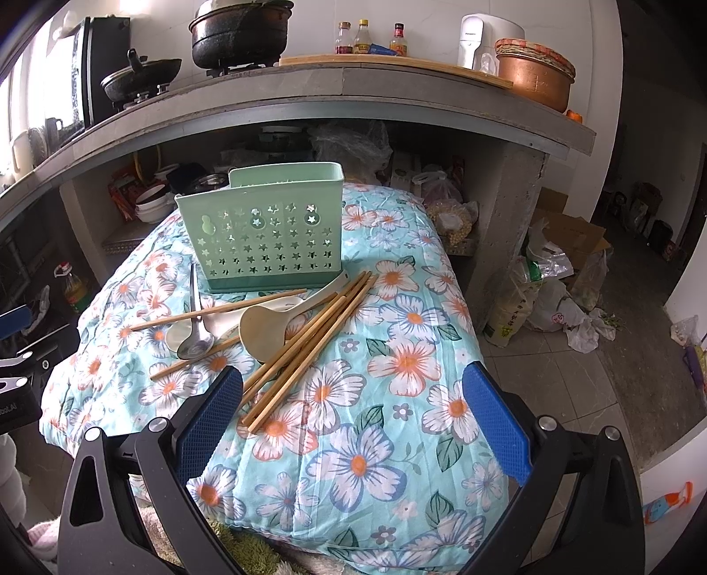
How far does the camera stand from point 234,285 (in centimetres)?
33.5

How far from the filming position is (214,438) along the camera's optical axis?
79 millimetres

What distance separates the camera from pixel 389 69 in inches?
14.41

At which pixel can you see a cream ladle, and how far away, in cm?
[265,327], 26.4 cm

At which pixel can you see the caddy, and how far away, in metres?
(270, 239), 0.294 metres

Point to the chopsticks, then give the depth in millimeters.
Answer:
(313, 343), 273 millimeters

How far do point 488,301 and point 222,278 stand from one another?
0.79 meters

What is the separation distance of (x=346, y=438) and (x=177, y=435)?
0.551 ft

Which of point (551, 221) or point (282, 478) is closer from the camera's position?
point (282, 478)

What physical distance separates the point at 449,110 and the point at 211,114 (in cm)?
49.5

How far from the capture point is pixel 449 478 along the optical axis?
172 mm

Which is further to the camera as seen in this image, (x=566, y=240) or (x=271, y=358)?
(x=566, y=240)

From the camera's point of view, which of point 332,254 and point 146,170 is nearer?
point 332,254

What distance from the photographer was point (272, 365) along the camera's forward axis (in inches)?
9.74

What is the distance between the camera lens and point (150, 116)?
1.273ft

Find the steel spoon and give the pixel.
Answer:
(195, 341)

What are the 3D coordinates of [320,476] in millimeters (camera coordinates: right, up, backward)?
(-23, -143, -176)

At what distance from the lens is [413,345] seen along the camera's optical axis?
0.903 ft

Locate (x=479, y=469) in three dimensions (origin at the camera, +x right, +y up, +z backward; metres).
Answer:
(0.109, -0.150, -0.175)

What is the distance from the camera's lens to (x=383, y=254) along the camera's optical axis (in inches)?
14.84

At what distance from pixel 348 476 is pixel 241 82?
2.020 feet
